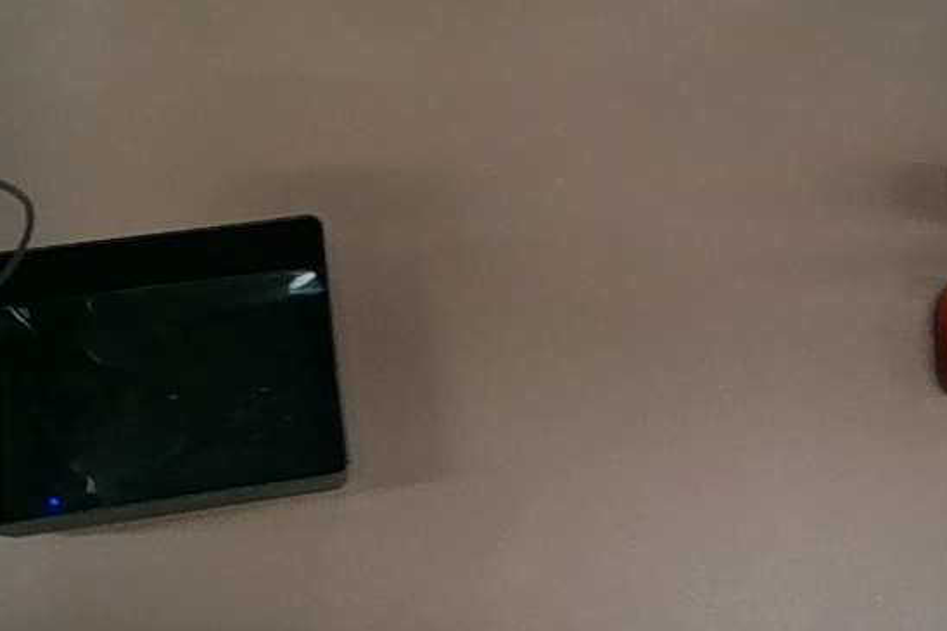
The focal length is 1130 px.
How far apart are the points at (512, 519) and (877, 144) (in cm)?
53.5
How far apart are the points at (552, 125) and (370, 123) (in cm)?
18.9
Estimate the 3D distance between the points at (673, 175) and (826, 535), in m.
0.38
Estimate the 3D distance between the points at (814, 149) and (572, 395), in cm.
36.2
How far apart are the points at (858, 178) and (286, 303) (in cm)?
58.9
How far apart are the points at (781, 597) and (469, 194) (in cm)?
49.1
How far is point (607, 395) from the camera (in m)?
1.08
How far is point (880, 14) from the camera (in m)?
1.21
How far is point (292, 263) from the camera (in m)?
1.11
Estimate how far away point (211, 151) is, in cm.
116.4
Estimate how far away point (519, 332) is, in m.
1.10
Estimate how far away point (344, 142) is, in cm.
116.5
